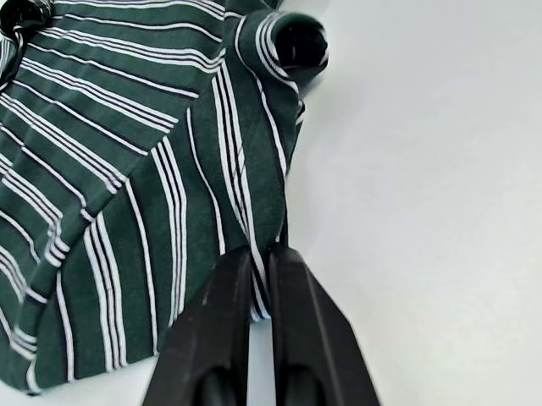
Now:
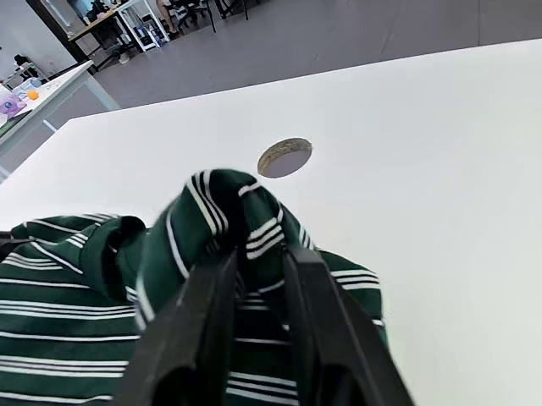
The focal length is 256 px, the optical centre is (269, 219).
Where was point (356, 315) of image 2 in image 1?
on the gripper
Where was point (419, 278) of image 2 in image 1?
out of view
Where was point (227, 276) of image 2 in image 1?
on the gripper
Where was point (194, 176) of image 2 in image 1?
out of view
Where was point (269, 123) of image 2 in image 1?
out of view
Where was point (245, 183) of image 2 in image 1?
moved
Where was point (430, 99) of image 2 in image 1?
out of view
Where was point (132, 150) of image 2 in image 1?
out of view
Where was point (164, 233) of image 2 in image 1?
on the gripper
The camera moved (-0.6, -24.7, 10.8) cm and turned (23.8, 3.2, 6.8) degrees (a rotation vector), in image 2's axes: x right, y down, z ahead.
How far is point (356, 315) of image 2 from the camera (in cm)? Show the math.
In image 1: it moves with the camera, so can't triangulate
Estimated depth ≈ 6.4 cm
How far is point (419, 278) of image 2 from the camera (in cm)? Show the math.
In image 1: out of view, so can't triangulate
Estimated depth ≈ 15.4 cm
